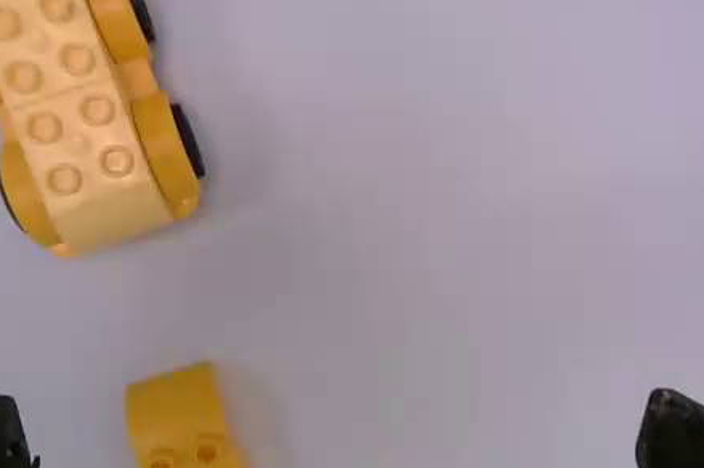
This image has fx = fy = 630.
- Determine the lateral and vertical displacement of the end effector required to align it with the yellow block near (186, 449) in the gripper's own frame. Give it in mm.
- Left 48 millimetres, then down 93 millimetres.
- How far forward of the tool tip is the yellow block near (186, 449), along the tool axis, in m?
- 0.081 metres.
